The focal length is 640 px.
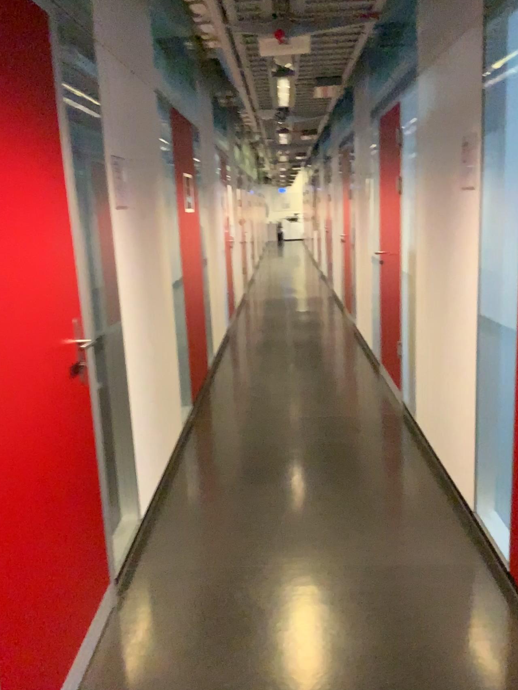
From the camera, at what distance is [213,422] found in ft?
14.7

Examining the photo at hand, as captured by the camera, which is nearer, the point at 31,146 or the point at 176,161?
the point at 31,146

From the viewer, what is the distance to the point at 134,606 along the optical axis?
7.94 ft

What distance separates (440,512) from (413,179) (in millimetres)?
1727

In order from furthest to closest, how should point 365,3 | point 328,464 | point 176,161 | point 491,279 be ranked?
point 176,161
point 328,464
point 365,3
point 491,279

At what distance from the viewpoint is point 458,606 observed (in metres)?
2.34

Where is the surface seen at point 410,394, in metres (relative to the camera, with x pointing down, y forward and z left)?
(0.29, 3.79, -0.89)

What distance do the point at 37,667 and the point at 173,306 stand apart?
276 cm

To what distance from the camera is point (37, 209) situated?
6.23 ft

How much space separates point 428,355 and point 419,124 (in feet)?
3.89

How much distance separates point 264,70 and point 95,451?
267cm

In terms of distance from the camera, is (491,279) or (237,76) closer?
(491,279)

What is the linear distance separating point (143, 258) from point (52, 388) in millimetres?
1607

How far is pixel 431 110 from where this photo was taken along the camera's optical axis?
10.1ft

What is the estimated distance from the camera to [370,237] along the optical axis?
4978mm

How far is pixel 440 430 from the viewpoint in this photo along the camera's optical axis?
332 centimetres

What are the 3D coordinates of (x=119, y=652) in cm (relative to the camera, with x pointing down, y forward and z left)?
(104, 218, 47)

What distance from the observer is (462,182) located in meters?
2.77

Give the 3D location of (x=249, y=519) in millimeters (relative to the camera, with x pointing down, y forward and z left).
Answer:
(827, 3070, 44)

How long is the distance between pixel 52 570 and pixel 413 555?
1.49 m

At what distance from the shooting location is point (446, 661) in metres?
2.08

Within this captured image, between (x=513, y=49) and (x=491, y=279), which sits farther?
(x=491, y=279)

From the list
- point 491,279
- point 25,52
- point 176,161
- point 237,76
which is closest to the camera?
point 25,52
